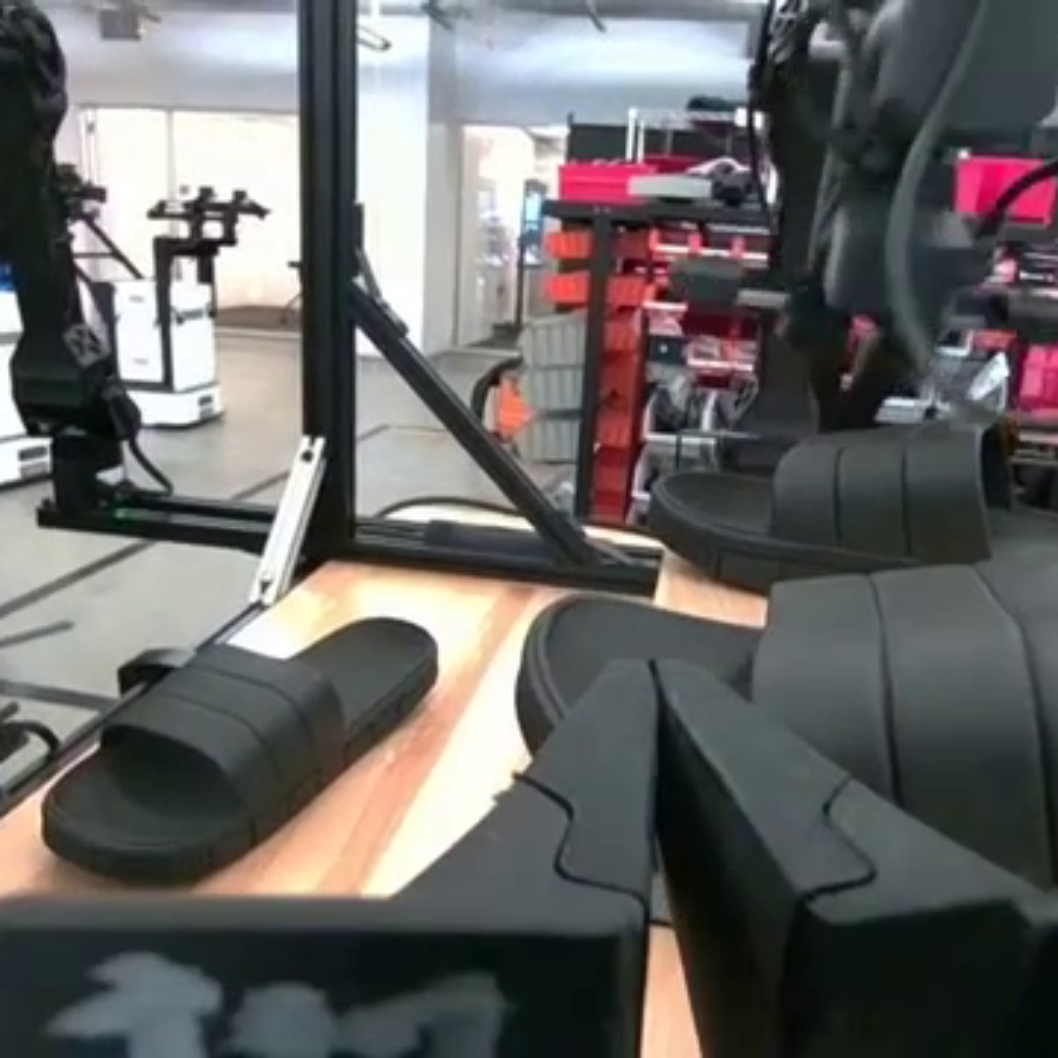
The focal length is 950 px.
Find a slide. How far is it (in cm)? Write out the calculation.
Location: (251, 724)
Edges: (180, 670), (297, 810)
Size in pixels = sqrt((297 - 180)^2 + (810 - 670)^2) = 182 px
Physical size ≈ 9.3 cm
Depth = focal length * physical size / size in pixels = 950 * 9.3 / 182 = 48.5 cm
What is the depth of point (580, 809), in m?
0.068
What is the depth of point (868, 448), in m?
0.352
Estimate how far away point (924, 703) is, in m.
0.170
